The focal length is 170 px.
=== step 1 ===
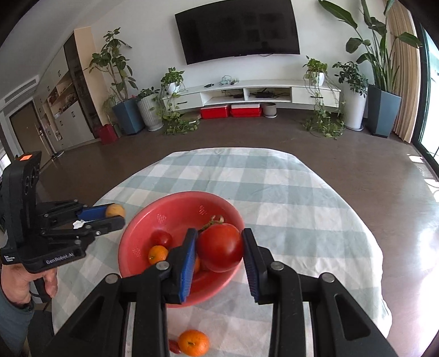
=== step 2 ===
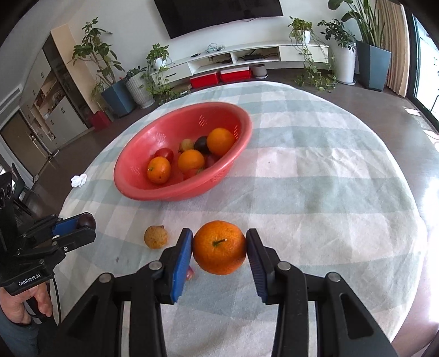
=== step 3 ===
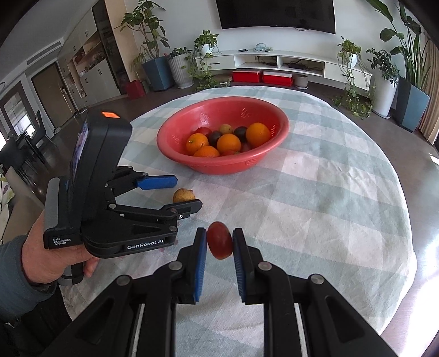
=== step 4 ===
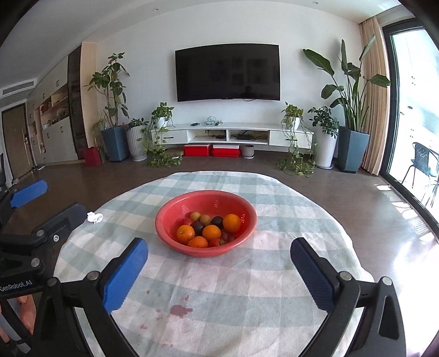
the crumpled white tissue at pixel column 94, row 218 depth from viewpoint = 0.367 m
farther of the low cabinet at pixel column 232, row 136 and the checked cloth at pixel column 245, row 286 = The low cabinet
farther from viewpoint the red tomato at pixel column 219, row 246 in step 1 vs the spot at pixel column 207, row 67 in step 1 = The spot at pixel column 207, row 67 in step 1
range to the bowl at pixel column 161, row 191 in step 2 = 0.155 m
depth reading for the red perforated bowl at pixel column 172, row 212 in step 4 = 0.365 m
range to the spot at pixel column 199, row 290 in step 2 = 0.139 m
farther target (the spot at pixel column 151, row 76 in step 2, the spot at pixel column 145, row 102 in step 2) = The spot at pixel column 145, row 102 in step 2
